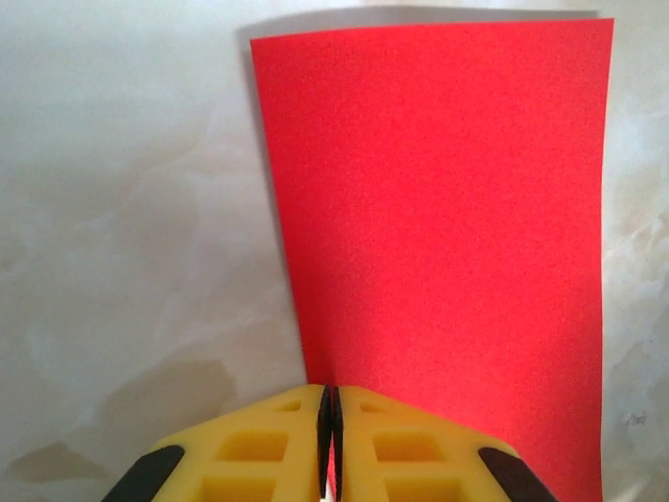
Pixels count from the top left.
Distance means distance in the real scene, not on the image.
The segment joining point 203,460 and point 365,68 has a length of 3 inches.
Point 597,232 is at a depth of 5 inches.
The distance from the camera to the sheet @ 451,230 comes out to 4 inches.
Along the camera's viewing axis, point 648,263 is 5 inches out.
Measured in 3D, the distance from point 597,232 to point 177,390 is 5 inches.
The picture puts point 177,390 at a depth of 3 inches.
